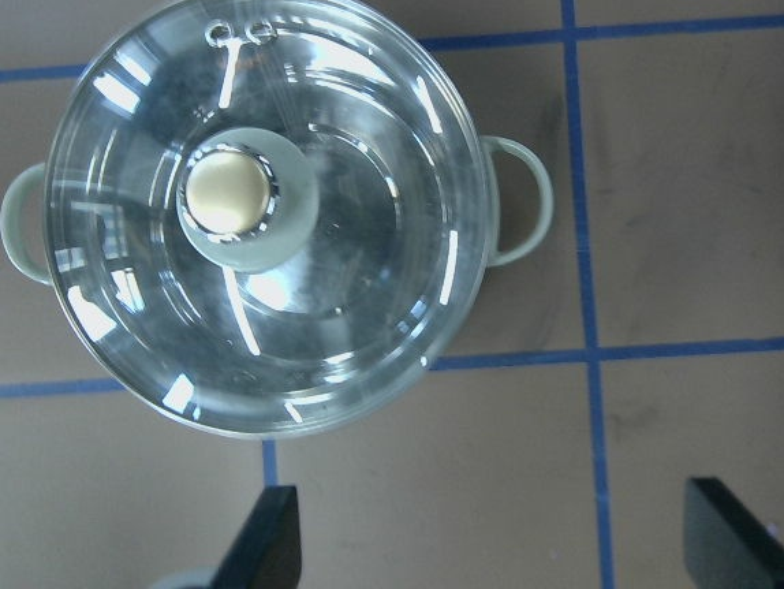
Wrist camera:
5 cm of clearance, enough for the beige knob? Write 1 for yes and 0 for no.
1
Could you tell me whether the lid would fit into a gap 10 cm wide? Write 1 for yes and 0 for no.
0
